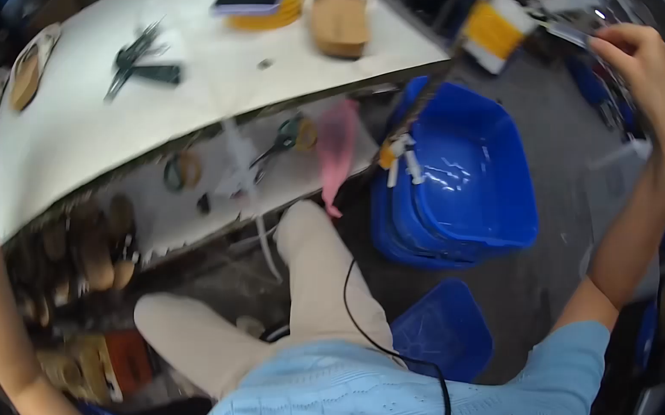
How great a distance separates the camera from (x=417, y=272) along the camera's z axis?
44.22 inches

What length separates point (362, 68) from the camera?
0.278 m

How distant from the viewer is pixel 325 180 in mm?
627

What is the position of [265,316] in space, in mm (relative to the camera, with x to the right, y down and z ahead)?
(-263, 444, 975)

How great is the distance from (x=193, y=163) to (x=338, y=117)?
407 mm

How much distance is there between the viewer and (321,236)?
21.51 inches

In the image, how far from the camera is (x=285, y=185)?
2.110 ft

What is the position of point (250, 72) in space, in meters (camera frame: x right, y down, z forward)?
(-0.086, -0.144, 0.247)

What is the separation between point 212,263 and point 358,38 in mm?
910

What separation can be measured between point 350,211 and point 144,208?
0.691 metres

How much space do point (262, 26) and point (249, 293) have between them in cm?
92.9

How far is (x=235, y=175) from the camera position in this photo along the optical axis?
2.009 ft

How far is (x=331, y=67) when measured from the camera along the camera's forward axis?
0.272 metres

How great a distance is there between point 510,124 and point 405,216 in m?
0.622

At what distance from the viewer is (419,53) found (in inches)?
11.43

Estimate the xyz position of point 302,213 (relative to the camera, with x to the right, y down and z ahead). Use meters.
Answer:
(-0.068, 0.013, 0.592)

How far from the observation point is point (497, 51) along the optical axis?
0.252m
